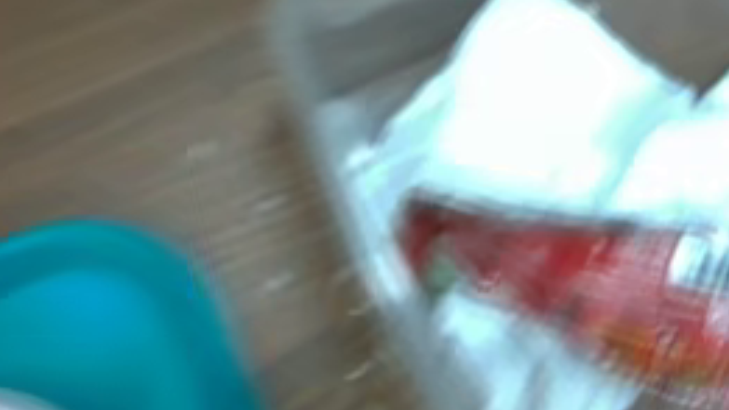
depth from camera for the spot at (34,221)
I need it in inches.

roughly 12.2 in

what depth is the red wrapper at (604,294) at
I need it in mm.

roughly 284 mm

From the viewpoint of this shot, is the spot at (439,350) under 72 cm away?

yep

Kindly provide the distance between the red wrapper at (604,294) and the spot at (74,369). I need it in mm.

roughly 169 mm

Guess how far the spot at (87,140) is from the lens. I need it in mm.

roughly 315 mm

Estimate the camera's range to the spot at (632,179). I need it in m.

roughly 0.300 m

